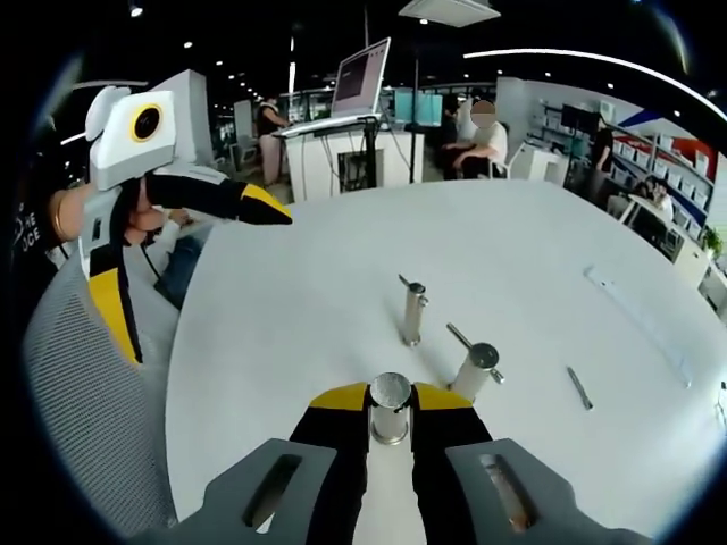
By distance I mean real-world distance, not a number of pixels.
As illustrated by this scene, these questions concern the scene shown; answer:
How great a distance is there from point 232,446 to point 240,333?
0.393ft

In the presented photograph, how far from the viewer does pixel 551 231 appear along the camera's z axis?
39.7 centimetres

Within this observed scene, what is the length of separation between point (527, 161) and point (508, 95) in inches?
112.14

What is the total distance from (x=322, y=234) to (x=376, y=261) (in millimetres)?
117

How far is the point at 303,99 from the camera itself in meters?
3.69

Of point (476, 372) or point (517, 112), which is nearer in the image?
point (476, 372)

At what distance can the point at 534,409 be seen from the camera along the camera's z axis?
146 mm

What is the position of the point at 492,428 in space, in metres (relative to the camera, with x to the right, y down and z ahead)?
(0.085, 0.113, 0.140)

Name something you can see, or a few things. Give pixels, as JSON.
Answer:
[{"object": "loose cotter pin", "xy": [579, 387]}]

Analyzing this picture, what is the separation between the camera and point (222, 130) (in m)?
3.25

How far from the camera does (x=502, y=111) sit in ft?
12.88

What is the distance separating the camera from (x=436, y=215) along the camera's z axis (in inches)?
16.76

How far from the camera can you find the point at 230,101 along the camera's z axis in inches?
121.35

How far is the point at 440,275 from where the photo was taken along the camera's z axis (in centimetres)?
28.7

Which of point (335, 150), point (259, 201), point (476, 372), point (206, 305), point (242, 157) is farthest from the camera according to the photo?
point (242, 157)

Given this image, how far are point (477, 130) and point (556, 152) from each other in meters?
2.05

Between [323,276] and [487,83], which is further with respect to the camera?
[487,83]

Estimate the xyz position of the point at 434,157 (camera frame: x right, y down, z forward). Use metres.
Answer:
(0.839, -1.805, 3.232)
